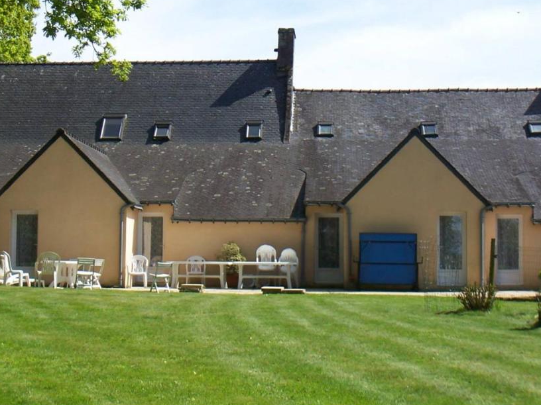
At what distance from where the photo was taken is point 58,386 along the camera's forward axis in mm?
8840

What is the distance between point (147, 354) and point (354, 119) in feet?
72.2

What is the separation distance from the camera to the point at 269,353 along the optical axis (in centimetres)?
1100

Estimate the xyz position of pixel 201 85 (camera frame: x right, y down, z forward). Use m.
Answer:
(-2.68, -4.60, 32.29)

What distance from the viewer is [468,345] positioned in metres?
11.7

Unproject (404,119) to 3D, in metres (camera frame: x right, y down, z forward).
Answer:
(5.13, -3.18, 31.77)

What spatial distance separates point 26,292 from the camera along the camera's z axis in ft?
60.0

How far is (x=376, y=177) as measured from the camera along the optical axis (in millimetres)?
25154

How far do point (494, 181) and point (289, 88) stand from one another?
8770mm

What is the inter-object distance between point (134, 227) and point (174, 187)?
6.48ft

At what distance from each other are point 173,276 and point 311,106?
440 inches

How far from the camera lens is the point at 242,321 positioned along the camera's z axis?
14249 mm

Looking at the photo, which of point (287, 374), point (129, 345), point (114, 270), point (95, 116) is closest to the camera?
point (287, 374)

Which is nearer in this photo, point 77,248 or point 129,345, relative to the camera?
point 129,345

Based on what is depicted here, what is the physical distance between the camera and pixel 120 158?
28698 mm

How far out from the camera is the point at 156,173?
90.7ft

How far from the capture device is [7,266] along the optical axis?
22669 millimetres

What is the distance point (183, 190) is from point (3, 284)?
22.0 ft

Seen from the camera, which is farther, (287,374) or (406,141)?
(406,141)

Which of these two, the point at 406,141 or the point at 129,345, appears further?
the point at 406,141

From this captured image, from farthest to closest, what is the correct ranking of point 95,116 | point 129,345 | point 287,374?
1. point 95,116
2. point 129,345
3. point 287,374

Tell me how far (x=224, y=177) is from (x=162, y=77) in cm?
698

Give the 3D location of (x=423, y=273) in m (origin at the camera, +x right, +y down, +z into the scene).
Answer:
(4.52, 2.10, 24.69)
